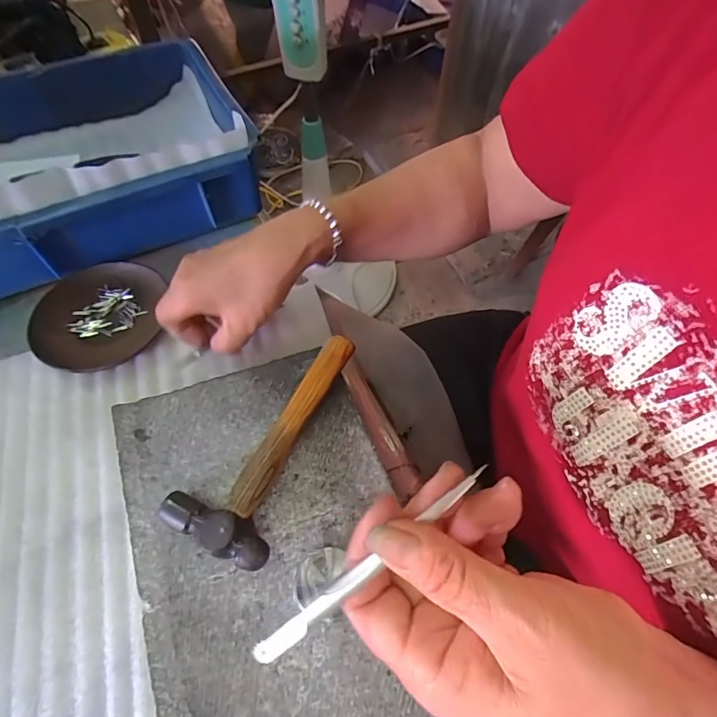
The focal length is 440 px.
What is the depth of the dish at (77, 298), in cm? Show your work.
Edge pixels: (27, 328), (160, 328)
Real size parallel to the image plane ≈ 11.7 cm
Size in the image = 160 - 27 = 133 px
Depth = focal length · real size / size in the image = 440 · 11.7 / 133 = 38.7 cm
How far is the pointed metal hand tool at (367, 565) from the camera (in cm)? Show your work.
Edge pixels: (253, 658), (485, 469)
Real size parallel to the image plane ≈ 11.5 cm
Size in the image = √((485 - 253)² + (658 - 469)²) = 299 px
Depth = focal length · real size / size in the image = 440 · 11.5 / 299 = 16.9 cm
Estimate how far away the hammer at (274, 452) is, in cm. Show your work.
Edge pixels: (168, 524), (354, 345)
Real size parallel to the image plane ≈ 16.1 cm
Size in the image = √((354 - 168)² + (524 - 345)²) = 258 px
Depth = focal length · real size / size in the image = 440 · 16.1 / 258 = 27.5 cm
